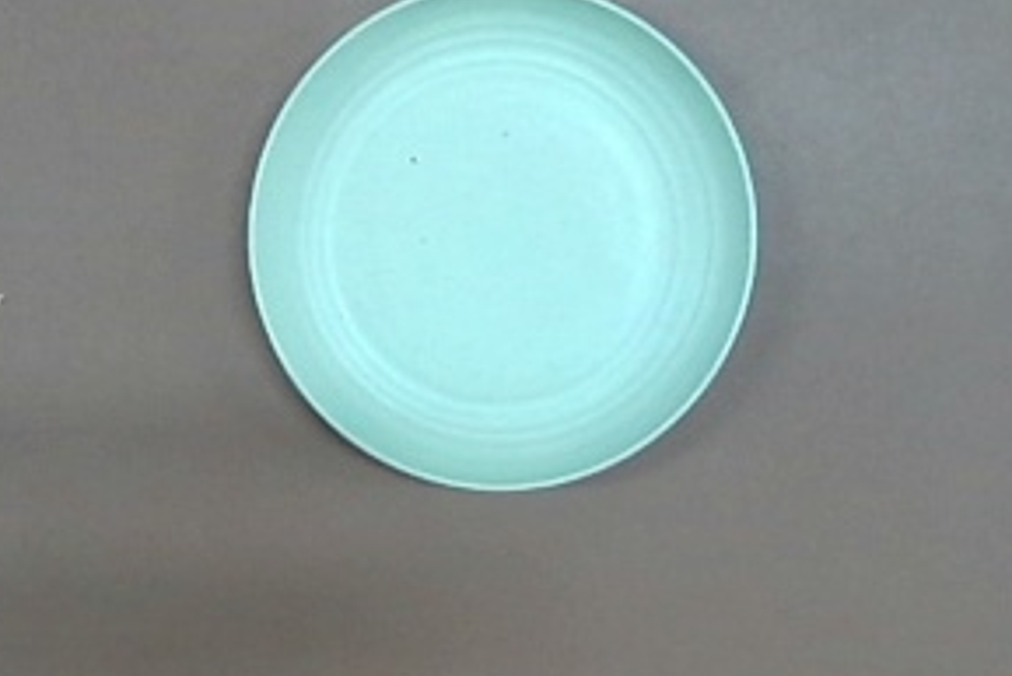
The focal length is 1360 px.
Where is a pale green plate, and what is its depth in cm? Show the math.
Pixel: (502, 204)
Edge pixels: (250, 234), (754, 234)
Apparent size = 754 - 250 = 504 px
Real size ~ 22.6 cm
Distance = focal length * real size / apparent size = 1360 * 22.6 / 504 = 61.0 cm
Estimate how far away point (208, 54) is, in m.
0.619
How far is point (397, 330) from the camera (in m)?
0.625
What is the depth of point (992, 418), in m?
0.625
